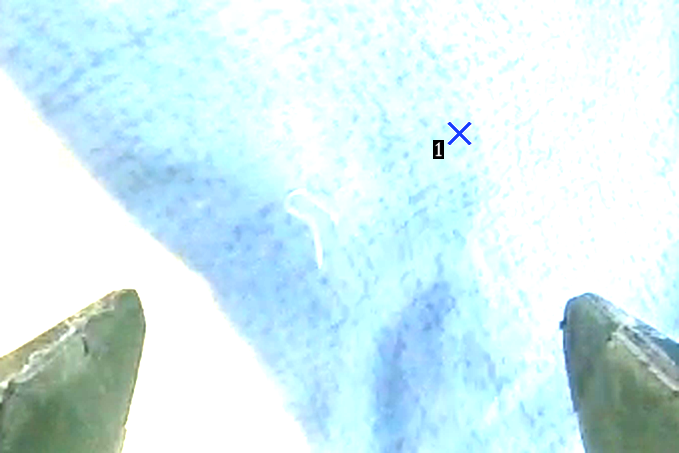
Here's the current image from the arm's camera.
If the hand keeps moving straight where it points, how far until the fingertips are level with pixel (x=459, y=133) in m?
Along the tool axis, pixel (x=459, y=133) sits beyond the tool tip by 0.025 m.

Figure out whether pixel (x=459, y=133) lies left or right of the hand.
Compared with the jaws, pixel (x=459, y=133) is off to the right.

